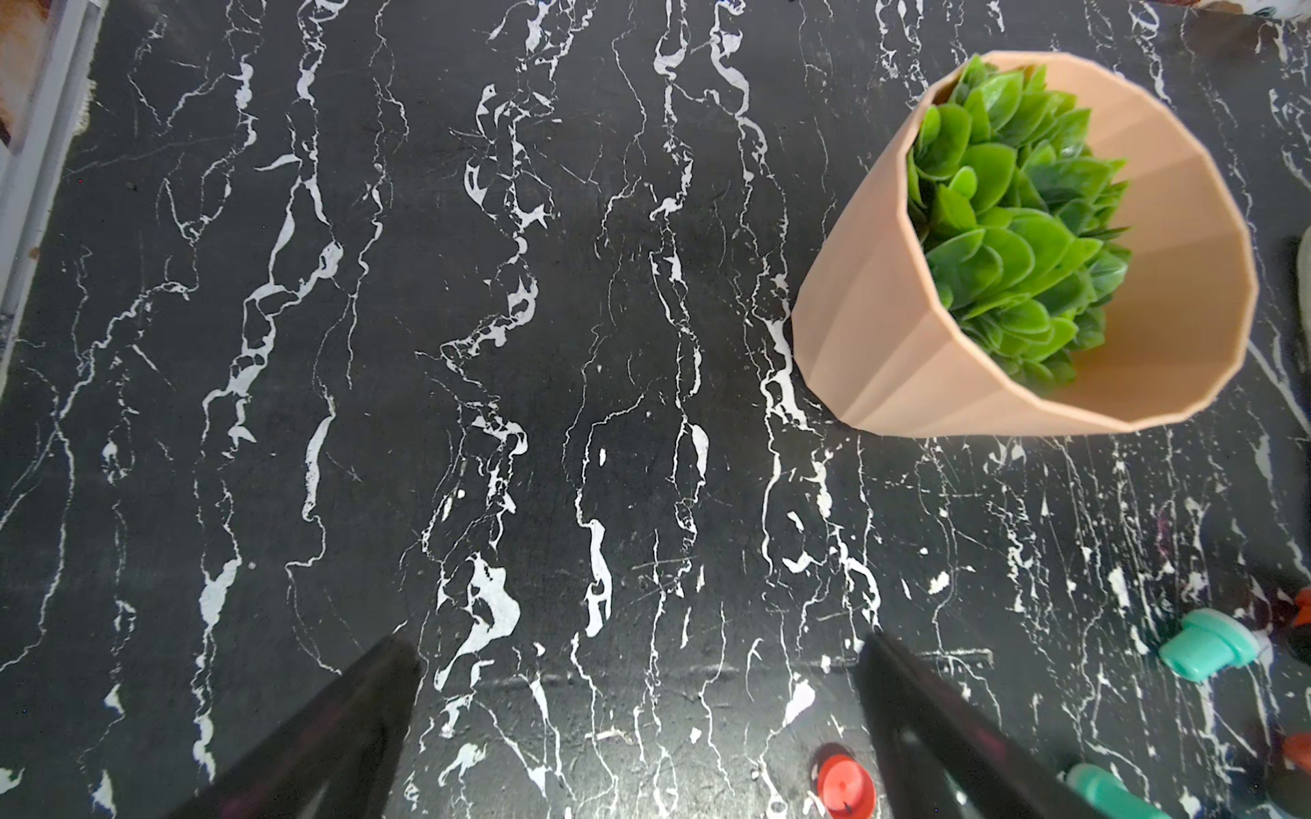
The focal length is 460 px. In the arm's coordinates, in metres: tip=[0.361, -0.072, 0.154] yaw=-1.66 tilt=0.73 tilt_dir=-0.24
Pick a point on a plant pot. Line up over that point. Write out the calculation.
Plant pot: pixel (890, 362)
Going straight down, the gripper lands at: (604, 581)
Gap right in the picture ≈ 0.103 m
Gap up in the picture ≈ 0.081 m
Picture right, in the arm's axes = (cos(yaw), sin(yaw)) = (cos(-1.66), sin(-1.66)) = (-0.089, -0.996)
Picture up, in the arm's axes = (-sin(yaw), cos(yaw)) = (0.996, -0.089)
Move = gap right · picture right + gap up · picture up = 0.103 · (-0.089, -0.996) + 0.081 · (0.996, -0.089) = (0.072, -0.110) m
Goal = tip + move = (0.361, -0.072) + (0.072, -0.110) = (0.433, -0.182) m
Distance to move = √(0.072² + (-0.110)²) = 0.131 m
Lined up before the move (within 0.02 m)? 0.131 ≥ 0.02, so no
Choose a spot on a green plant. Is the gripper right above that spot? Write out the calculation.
Green plant: pixel (1012, 203)
Going straight down, the gripper lands at: (604, 581)
Gap right in the picture ≈ 0.125 m
Gap up in the picture ≈ 0.120 m
Picture right, in the arm's axes = (cos(yaw), sin(yaw)) = (cos(-1.66), sin(-1.66)) = (-0.089, -0.996)
Picture up, in the arm's axes = (-sin(yaw), cos(yaw)) = (0.996, -0.089)
Move = gap right · picture right + gap up · picture up = 0.125 · (-0.089, -0.996) + 0.120 · (0.996, -0.089) = (0.108, -0.135) m
Goal = tip + move = (0.361, -0.072) + (0.108, -0.135) = (0.469, -0.207) m
Distance to move = √(0.108² + (-0.135)²) = 0.173 m
Lined up (within 0.02 m)? 0.173 ≥ 0.02, so no
